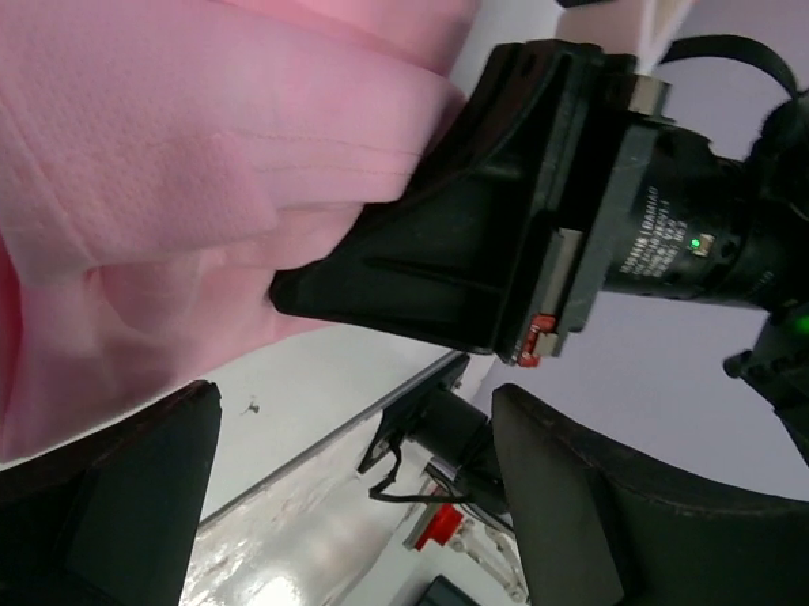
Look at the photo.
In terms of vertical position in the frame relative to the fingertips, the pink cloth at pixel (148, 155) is further up.
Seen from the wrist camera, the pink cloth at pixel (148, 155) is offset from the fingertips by 0.027 m to the left.
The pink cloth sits 0.075 m from the camera.
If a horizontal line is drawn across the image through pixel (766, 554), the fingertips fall above it.
